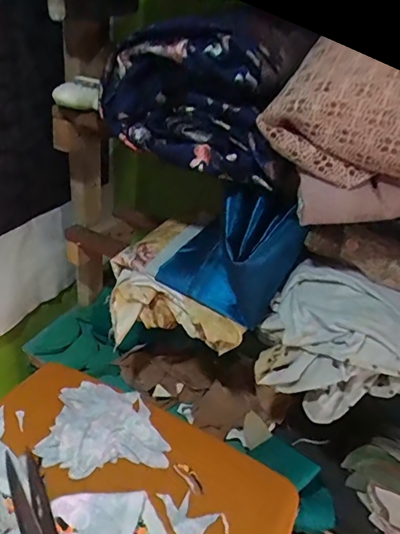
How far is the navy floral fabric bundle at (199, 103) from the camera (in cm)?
63.4
